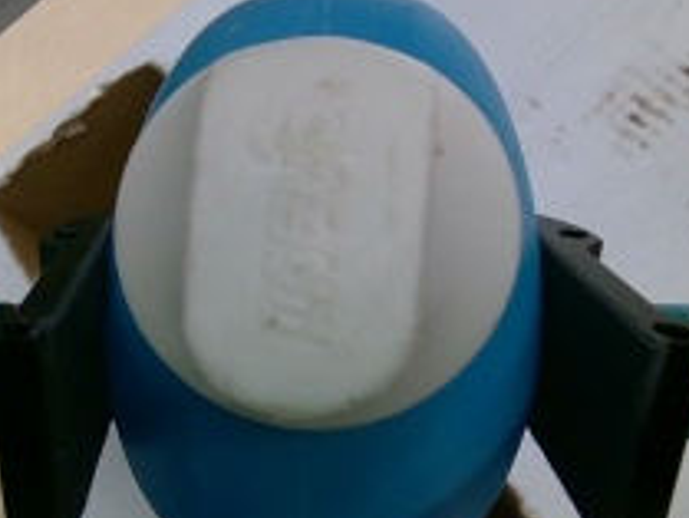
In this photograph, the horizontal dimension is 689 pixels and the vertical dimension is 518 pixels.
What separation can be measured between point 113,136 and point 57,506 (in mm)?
269

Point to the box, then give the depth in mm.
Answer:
(77, 166), 320 mm

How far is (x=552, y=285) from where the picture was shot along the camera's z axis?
0.097 meters

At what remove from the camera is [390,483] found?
3.44 inches

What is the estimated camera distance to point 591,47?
477 millimetres

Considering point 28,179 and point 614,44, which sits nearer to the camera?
point 28,179

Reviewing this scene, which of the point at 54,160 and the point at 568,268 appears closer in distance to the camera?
the point at 568,268

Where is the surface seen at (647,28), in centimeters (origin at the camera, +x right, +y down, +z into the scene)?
(18.9, -14.6, 47.9)

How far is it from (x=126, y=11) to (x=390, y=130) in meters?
0.486

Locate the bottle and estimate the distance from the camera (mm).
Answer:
(321, 499), 87 mm

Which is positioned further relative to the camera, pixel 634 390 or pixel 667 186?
pixel 667 186

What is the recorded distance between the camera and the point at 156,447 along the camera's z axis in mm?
89

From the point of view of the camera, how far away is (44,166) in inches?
11.95

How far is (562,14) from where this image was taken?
48.2cm

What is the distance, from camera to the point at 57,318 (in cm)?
7.6

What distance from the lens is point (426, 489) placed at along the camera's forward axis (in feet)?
0.293

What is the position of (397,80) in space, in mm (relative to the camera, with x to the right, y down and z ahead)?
(5, -19, 79)

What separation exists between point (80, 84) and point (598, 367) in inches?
18.82

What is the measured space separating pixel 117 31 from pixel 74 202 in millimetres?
214
